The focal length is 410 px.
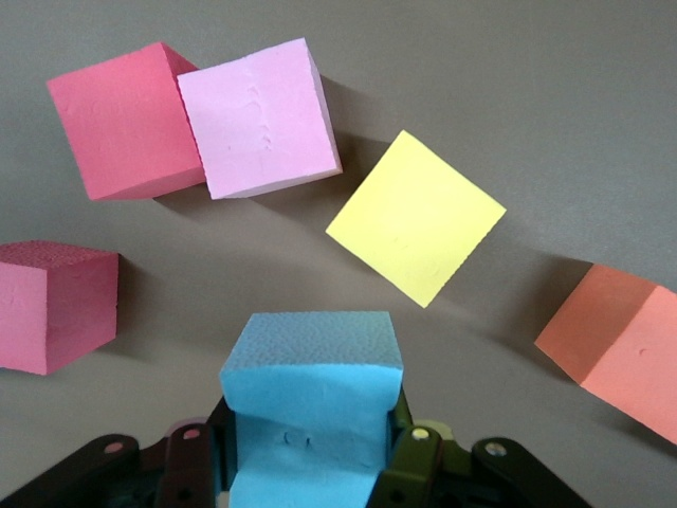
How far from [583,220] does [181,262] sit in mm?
253

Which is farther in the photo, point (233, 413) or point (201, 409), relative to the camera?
point (201, 409)

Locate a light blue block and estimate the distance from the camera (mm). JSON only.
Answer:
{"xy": [313, 386], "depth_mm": 126}

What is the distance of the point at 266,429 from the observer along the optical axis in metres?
0.130

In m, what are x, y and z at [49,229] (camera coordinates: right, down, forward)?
(-0.194, -0.019, 0.270)

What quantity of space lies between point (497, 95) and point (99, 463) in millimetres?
251

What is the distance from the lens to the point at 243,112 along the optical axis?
19.1cm

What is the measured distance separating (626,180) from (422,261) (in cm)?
14.6

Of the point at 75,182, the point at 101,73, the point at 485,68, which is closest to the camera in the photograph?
the point at 101,73

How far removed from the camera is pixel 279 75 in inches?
7.37

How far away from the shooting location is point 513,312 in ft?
0.848

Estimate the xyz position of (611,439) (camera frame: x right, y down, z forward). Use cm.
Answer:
(17.8, 12.0, 26.8)

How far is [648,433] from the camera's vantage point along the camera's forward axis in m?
0.266

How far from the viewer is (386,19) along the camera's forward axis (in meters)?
0.236

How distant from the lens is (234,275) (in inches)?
10.47

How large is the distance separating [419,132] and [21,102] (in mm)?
251

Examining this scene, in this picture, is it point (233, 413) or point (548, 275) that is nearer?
point (233, 413)

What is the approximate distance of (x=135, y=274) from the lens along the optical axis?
0.887ft
